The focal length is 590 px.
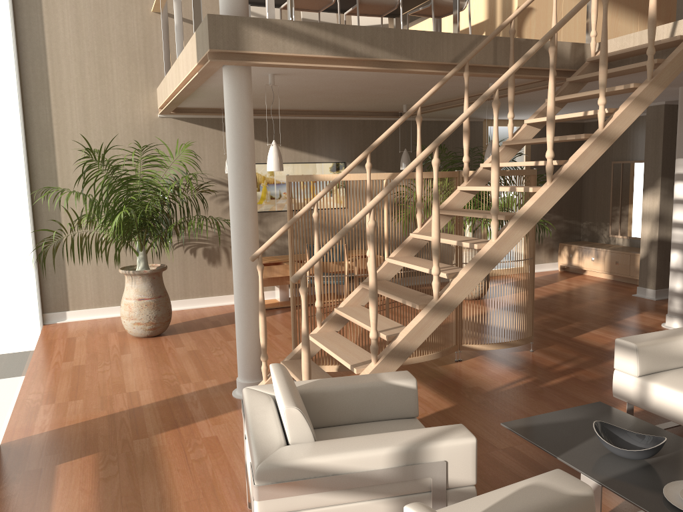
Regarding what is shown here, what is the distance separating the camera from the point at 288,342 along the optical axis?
5.87 metres

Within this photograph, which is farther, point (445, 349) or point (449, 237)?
point (445, 349)

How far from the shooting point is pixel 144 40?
22.8ft

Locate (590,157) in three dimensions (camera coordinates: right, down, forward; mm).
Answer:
(1626, -646, 3860)

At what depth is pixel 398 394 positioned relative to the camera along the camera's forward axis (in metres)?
3.04

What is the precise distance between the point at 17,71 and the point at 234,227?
3.90 metres

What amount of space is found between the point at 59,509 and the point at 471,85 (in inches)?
195

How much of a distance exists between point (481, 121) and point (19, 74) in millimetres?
6086

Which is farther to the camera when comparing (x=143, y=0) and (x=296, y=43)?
(x=143, y=0)

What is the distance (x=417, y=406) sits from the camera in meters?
3.06

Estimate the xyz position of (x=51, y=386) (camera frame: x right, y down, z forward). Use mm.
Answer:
(-2340, 1053, 4776)

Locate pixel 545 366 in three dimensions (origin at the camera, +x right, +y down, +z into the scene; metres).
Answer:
(1.71, 0.93, 4.96)

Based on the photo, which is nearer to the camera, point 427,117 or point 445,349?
point 445,349

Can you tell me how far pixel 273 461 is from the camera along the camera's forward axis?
7.29ft

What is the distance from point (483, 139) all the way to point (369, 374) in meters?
6.52

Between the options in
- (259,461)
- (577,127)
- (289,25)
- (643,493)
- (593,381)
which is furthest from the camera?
(577,127)

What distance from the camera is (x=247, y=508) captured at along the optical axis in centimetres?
295

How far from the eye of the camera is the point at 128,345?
5913 mm

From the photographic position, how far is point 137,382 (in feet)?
15.8

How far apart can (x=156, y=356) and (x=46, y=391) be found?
1.05 metres

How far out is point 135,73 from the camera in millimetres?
6940

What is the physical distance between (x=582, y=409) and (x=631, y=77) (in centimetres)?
318

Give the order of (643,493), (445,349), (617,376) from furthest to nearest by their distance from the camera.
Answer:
(445,349) → (617,376) → (643,493)
